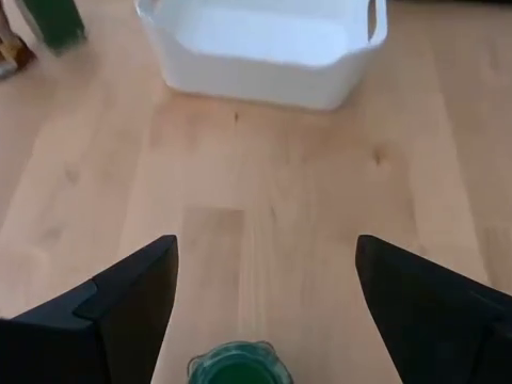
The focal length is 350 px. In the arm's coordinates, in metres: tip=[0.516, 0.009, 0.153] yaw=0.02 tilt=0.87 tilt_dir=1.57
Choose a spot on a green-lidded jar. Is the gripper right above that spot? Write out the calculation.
Green-lidded jar: at (244, 362)
Going straight down, the gripper lands at: (243, 330)
Error right in the image ≈ -0.005 m
Error up in the image ≈ -0.028 m
Image right, in the arm's axes = (cos(yaw), sin(yaw)) = (cos(0.02), sin(0.02)) = (1.000, 0.020)
Image up, in the arm's axes = (-sin(yaw), cos(yaw)) = (-0.020, 1.000)
Move = error right * image right + error up * image up = -0.005 * (1.000, 0.020) + (-0.028) * (-0.020, 1.000) = (-0.004, -0.028) m
Goal = tip + move = (0.516, 0.009) + (-0.004, -0.028) = (0.512, -0.019) m
Distance to move = sqrt((-0.004)^2 + (-0.028)^2) = 0.028 m
Lined up (within 0.02 m)? 0.028 >= 0.02, so no
